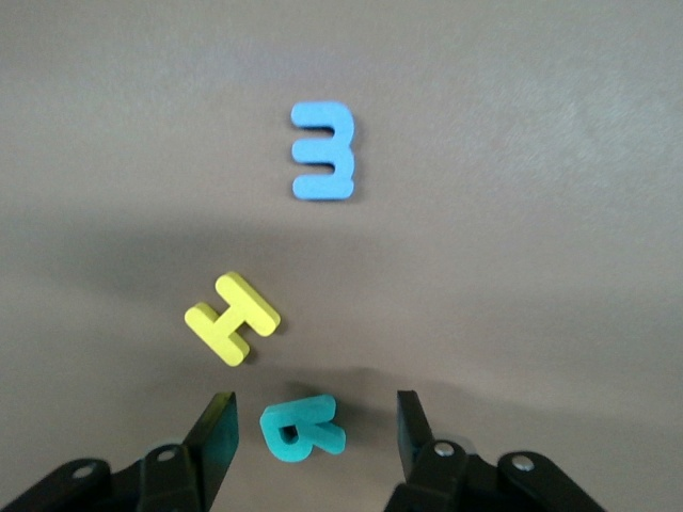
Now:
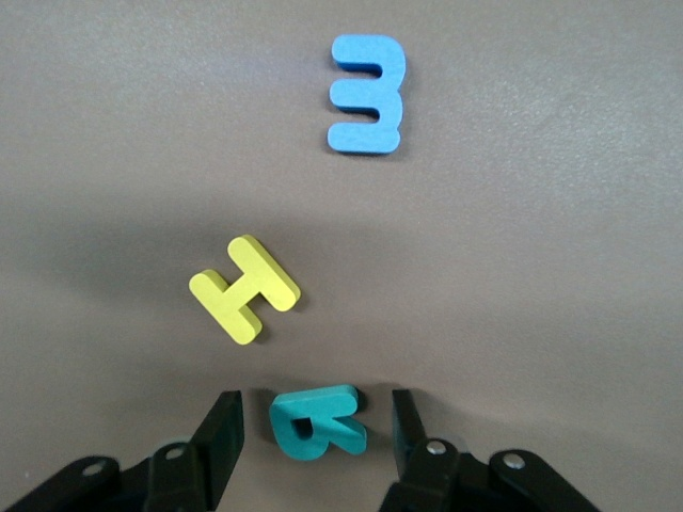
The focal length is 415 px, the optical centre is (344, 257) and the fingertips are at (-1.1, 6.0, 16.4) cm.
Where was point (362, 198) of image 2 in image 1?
[330, 230]
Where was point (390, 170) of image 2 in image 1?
[349, 210]
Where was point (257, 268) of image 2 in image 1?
[241, 301]
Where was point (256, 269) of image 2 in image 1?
[241, 302]
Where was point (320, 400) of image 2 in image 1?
[304, 409]
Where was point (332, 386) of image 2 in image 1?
[314, 396]
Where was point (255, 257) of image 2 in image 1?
[239, 292]
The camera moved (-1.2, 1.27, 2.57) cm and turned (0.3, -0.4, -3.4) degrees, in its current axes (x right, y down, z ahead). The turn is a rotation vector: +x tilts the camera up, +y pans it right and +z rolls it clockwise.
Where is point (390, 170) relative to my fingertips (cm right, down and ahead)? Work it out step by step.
Same point in image 1: (349, 210)
Lens distortion: small
With the camera's turn undone = (349, 210) rotated by (-0.3, 0.4, 3.4) degrees = (355, 213)
Shift in y = 213 − 170 = 43 px
Pixels from centre = 213 − 257 = -44 px
Depth = (focal length × move down − pixels from centre × move ahead) / shift = (415 × 1.27 − (-44) × 2.57) / 43 = (527.05 − (-113.08)) / 43 = 640.13 / 43 = 14.9 cm
Right of the camera = (x − centre x) × depth / focal length = (390 − 344) × 14.9 / 415 = 1.7 cm
Down from the camera = (y − centre y) × depth / focal length = (170 − 257) × 14.9 / 415 = -3.1 cm
Offset = (right, down, depth) − fingertips = (1.7, -3.1, 14.9) − (-1.1, 6.0, 16.4) = (2.8, -9.1, -1.5) cm
If I closed now, would that point be between the fingertips? no
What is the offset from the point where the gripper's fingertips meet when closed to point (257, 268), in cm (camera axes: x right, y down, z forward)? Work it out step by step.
Same point in image 1: (241, 301)
Lens distortion: small
With the camera's turn undone = (241, 301) rotated by (-0.3, 0.4, 3.4) degrees = (242, 297)
Shift in y = 297 − 268 = 29 px
Pixels from centre = 297 − 257 = 40 px
Depth = (focal length × move down − pixels from centre × move ahead) / shift = (415 × 1.27 − 40 × 2.57) / 29 = (527.05 − 102.8) / 29 = 424.25 / 29 = 14.6 cm
Right of the camera = (x − centre x) × depth / focal length = (257 − 344) × 14.6 / 415 = -3.1 cm
Down from the camera = (y − centre y) × depth / focal length = (268 − 257) × 14.6 / 415 = 0.4 cm
Offset = (right, down, depth) − fingertips = (-3.1, 0.4, 14.6) − (-1.1, 6.0, 16.4) = (-2.0, -5.6, -1.8) cm
If I closed now, would that point be between the fingertips? no
